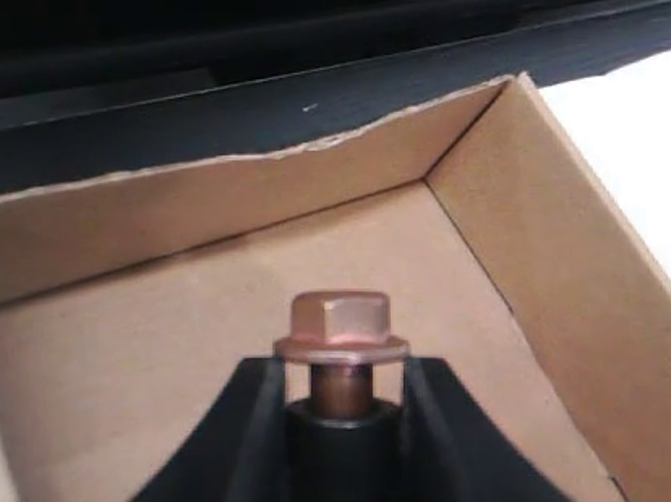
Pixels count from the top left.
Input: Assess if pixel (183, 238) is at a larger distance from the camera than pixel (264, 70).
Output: nope
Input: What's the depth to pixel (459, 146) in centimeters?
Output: about 24.3 cm
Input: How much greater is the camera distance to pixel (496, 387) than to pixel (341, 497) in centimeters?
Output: about 12.8 cm
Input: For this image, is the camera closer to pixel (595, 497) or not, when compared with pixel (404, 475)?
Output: nope
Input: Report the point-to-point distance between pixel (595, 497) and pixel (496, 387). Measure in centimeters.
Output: about 3.9 cm
